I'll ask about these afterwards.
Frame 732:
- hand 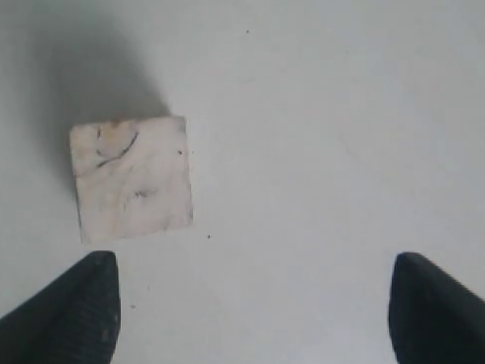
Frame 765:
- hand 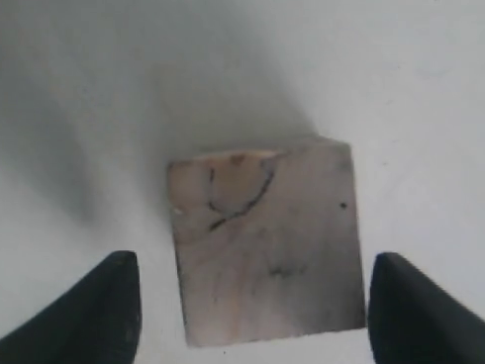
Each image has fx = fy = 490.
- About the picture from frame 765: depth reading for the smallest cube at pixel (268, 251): 10 centimetres
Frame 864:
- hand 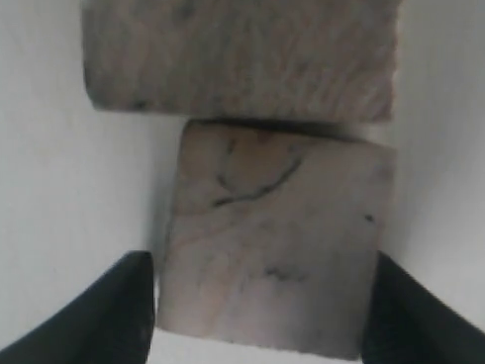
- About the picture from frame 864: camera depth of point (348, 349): 9 centimetres
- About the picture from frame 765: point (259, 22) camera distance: 13 centimetres
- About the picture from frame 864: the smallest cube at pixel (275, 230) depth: 8 centimetres
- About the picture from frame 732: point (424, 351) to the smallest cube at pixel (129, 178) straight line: 11 centimetres
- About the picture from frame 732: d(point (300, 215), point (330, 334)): 6 centimetres
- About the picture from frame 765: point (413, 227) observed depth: 14 centimetres
